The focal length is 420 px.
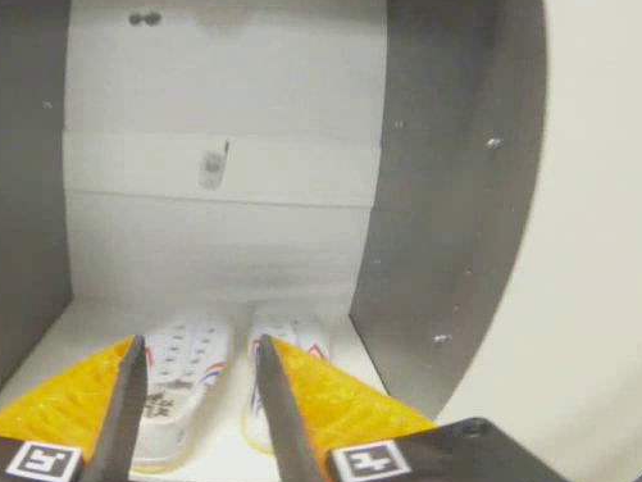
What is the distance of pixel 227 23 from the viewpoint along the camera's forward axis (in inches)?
14.13

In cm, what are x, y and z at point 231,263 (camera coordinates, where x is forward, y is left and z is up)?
(46.1, 9.8, -3.0)

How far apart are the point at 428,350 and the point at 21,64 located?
0.413 meters

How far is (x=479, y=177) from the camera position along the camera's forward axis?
25.0 cm

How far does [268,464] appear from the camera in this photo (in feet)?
0.887

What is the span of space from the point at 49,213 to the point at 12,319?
0.444ft

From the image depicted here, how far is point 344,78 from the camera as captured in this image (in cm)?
40.5

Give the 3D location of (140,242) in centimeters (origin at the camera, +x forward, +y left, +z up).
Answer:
(43.3, 19.7, -0.6)

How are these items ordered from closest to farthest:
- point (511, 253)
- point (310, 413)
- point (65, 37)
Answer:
1. point (310, 413)
2. point (511, 253)
3. point (65, 37)

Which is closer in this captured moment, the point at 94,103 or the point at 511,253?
the point at 511,253

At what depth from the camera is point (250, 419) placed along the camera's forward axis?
0.303m

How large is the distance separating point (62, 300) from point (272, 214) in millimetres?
263

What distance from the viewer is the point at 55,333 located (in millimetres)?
368

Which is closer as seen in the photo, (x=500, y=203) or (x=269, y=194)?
(x=500, y=203)

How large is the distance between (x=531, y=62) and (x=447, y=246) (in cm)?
15.4

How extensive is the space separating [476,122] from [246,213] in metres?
0.269

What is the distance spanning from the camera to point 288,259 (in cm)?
47.2

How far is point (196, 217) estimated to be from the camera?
1.420 feet

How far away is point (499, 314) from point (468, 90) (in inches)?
6.38

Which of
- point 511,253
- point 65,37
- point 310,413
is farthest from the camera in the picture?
point 65,37

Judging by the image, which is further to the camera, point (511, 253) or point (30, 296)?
point (30, 296)

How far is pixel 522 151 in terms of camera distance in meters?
0.205

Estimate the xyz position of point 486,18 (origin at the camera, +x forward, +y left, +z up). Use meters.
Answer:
(0.213, -0.113, 0.148)
